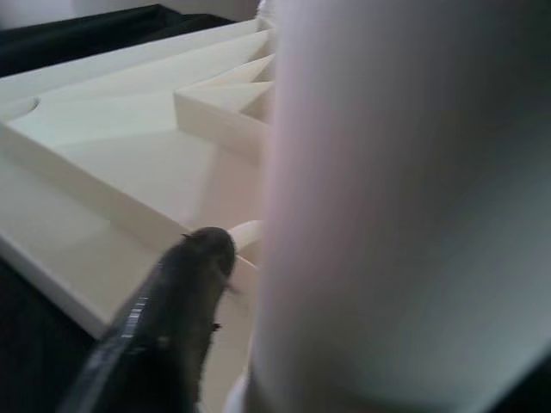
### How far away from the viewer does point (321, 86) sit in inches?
1.8 inches

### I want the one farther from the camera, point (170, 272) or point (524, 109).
Point (170, 272)

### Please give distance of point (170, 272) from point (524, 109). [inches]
2.6 inches

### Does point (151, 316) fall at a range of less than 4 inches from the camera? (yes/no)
Yes

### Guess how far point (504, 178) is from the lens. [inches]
1.9 inches

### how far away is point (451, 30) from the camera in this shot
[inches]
1.7 inches

